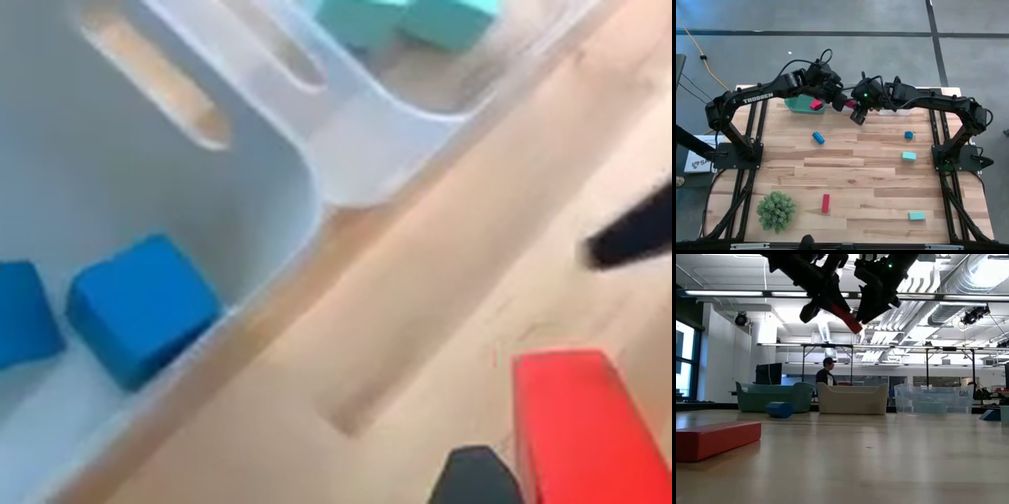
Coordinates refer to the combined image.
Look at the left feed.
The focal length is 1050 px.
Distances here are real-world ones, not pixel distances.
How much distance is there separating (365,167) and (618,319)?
0.124 m

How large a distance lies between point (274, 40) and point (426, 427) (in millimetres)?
138

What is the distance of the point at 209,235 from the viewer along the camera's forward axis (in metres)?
0.348

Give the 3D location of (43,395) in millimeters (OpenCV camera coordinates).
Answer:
(-82, 43, 335)

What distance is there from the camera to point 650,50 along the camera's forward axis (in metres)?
0.483

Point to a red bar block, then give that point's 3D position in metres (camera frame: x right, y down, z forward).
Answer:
(608, 476), at (0.026, 0.021, 0.097)

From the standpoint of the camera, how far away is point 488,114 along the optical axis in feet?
1.429

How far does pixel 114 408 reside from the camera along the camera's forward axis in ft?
1.114

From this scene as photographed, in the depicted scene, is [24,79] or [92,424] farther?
[24,79]

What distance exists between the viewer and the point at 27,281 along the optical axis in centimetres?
34.1

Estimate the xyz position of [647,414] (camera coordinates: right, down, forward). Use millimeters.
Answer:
(121, 63, 397)

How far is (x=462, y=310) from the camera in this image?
15.47 inches

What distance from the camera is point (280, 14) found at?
0.334 m

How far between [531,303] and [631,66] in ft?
0.461

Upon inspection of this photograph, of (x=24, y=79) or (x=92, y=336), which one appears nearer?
(x=92, y=336)

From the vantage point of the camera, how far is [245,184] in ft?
1.073

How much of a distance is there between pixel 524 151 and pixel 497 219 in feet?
0.121
